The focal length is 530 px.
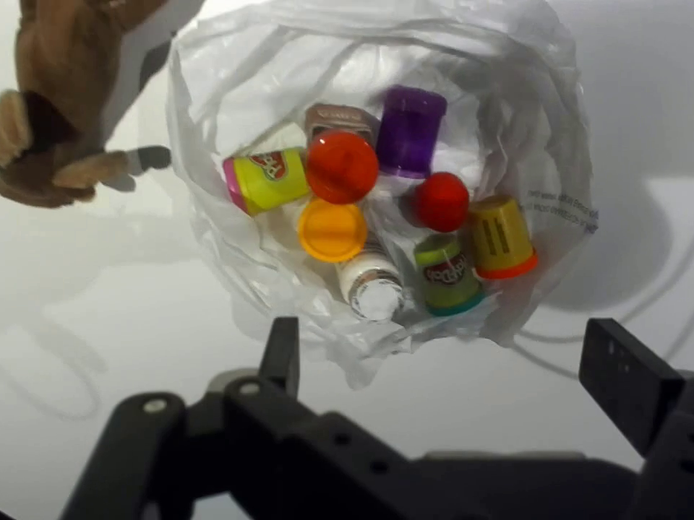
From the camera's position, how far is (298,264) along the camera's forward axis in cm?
39.0

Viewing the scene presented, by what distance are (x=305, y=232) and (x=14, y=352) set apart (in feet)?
1.008

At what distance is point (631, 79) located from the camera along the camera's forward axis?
0.409 meters

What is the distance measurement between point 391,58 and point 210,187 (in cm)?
16.2

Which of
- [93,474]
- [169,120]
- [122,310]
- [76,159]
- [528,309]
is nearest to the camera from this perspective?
[93,474]

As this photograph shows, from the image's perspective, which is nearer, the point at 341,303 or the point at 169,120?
the point at 169,120

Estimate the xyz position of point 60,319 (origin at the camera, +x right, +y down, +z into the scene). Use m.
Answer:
(-0.255, 0.053, 0.469)

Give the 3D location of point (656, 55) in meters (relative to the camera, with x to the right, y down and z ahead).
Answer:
(0.233, -0.155, 0.403)

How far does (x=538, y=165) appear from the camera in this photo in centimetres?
39.8

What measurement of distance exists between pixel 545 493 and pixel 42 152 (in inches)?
14.31

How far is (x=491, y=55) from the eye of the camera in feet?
1.110

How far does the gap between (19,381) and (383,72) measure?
0.432 m

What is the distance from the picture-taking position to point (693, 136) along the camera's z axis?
17.02 inches

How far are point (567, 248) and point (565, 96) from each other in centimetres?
12.1

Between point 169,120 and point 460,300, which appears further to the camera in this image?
point 460,300

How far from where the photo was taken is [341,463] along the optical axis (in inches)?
3.34

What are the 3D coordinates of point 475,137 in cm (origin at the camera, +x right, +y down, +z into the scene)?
(10.0, -9.6, 41.5)

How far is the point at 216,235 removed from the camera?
380 millimetres

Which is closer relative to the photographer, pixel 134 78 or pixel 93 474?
pixel 93 474

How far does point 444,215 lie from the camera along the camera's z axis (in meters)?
0.407

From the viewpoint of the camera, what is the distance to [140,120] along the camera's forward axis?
39.7 centimetres

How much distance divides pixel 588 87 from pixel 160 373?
1.459ft

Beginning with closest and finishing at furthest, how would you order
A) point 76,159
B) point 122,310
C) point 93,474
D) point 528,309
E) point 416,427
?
point 93,474, point 76,159, point 528,309, point 122,310, point 416,427
